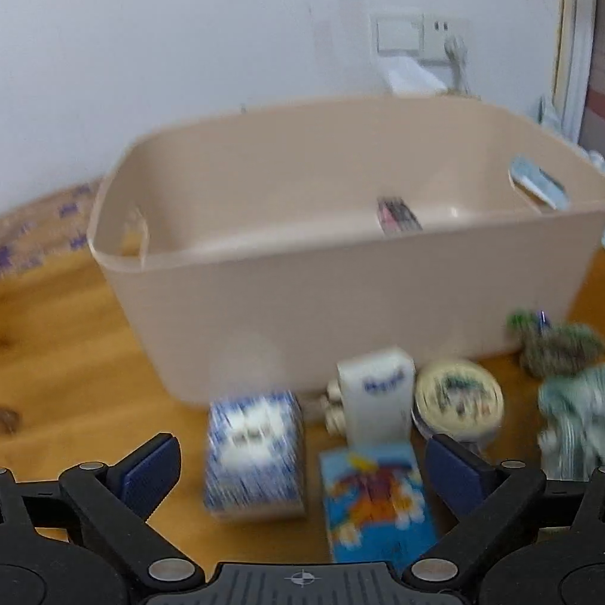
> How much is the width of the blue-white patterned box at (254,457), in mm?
50 mm
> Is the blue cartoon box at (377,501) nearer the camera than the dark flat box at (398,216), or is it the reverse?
The blue cartoon box
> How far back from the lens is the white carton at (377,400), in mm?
203 mm
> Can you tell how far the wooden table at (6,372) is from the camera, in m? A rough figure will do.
0.30 m
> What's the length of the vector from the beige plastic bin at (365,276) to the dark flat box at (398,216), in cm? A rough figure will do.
19 cm
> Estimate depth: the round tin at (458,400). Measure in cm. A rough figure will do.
23 cm
